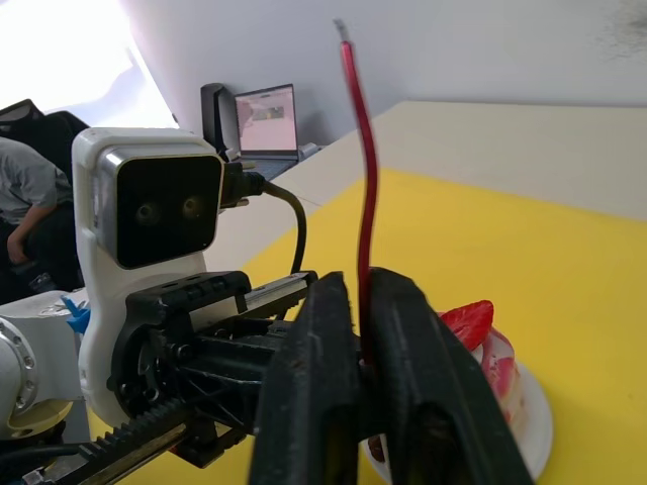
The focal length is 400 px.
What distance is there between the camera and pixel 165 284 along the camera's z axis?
0.151 m

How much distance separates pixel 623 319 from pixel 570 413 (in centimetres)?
8.9

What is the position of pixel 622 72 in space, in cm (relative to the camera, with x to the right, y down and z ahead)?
(40.9, -23.8, 54.4)

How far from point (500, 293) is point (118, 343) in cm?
30.1

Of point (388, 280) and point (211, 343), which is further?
point (211, 343)

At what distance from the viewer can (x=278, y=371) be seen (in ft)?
0.216

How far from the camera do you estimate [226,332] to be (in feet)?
0.466

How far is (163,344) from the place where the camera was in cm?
12.6

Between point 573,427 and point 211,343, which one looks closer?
point 211,343

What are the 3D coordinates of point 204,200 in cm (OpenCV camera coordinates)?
(-4.6, -1.7, 15.2)

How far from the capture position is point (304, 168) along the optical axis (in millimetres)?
764

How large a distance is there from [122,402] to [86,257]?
0.053 metres

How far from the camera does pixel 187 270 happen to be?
16.0cm

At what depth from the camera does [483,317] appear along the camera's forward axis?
214 millimetres

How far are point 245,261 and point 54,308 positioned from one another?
13.79 inches

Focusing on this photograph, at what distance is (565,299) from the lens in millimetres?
317

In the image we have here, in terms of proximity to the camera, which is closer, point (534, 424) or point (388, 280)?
point (388, 280)

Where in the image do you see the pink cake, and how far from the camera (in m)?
(495, 355), 0.221 m
